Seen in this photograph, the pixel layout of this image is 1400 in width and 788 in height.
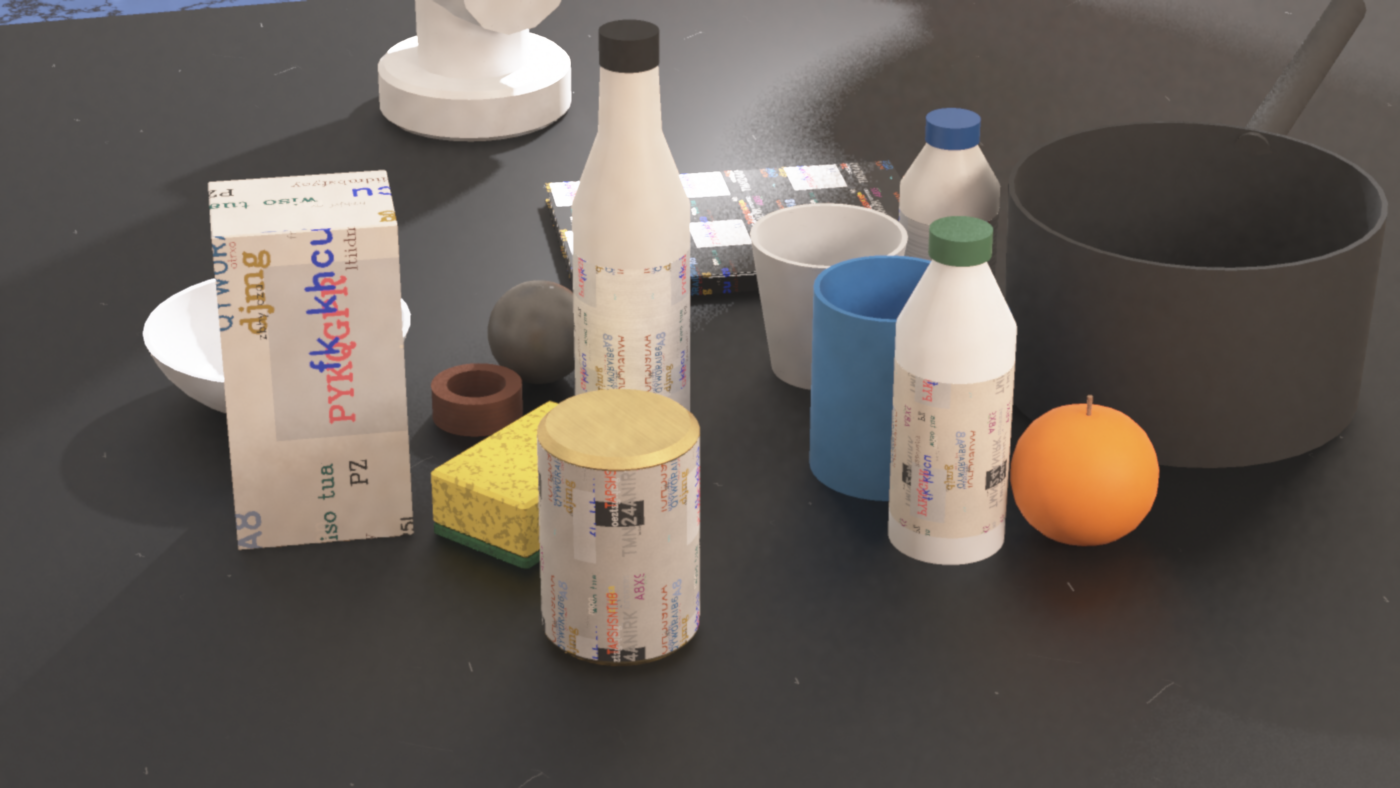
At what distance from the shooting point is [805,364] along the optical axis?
153.1 centimetres

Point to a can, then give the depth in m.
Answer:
[619, 526], 1.255 m

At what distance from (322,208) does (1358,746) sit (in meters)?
0.539

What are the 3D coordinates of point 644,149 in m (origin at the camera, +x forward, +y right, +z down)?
(1.391, -0.028, -0.121)

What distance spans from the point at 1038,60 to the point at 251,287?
2.718 feet

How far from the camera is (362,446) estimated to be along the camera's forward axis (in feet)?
4.497

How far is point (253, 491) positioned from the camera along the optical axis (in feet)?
4.499

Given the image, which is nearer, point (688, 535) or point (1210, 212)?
point (688, 535)

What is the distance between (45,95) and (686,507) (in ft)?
2.736

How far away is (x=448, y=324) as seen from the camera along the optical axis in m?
1.611

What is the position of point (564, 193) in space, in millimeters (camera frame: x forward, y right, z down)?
(1749, -85, -125)

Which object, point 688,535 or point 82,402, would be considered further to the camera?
point 82,402

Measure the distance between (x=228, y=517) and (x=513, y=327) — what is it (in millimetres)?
195

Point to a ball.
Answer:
(534, 331)

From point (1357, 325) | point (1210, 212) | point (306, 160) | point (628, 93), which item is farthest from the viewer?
point (306, 160)

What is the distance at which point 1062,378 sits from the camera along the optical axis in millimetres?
1474

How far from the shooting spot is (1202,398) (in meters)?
1.442

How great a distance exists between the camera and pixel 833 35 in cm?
203.5

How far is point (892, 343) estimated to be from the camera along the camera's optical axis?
138.9 centimetres
